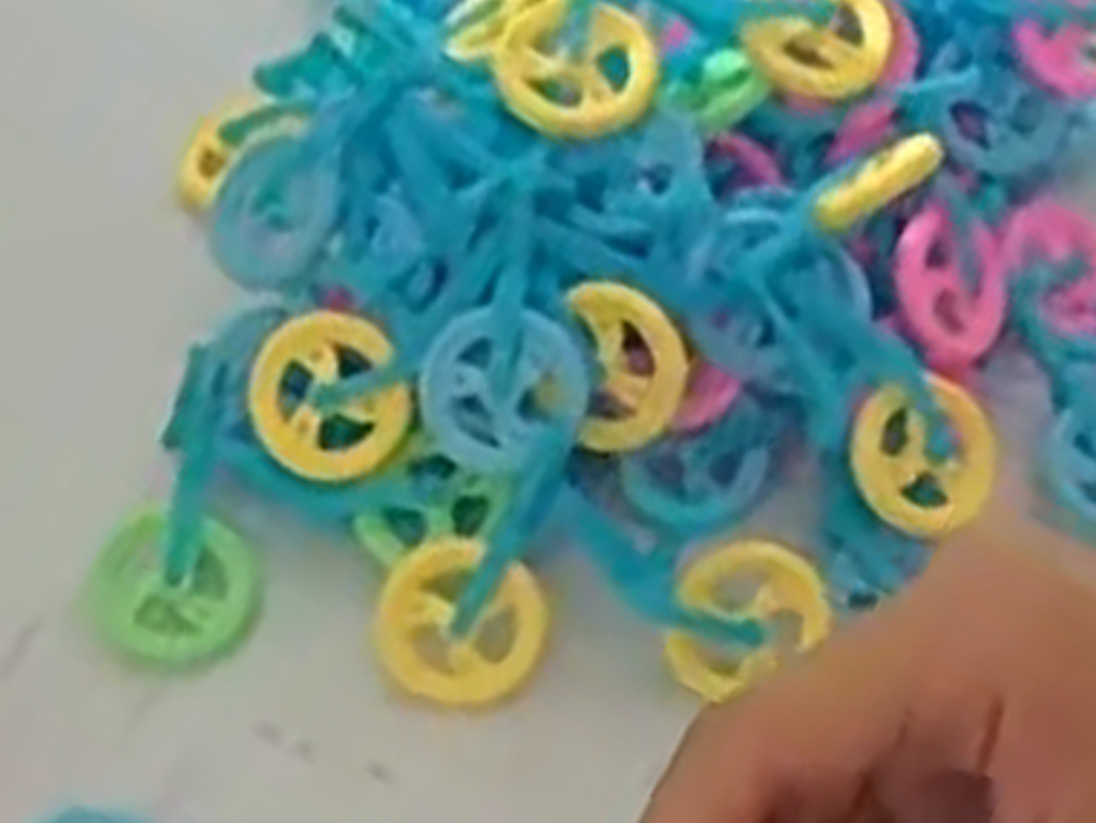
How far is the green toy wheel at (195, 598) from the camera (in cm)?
40.3
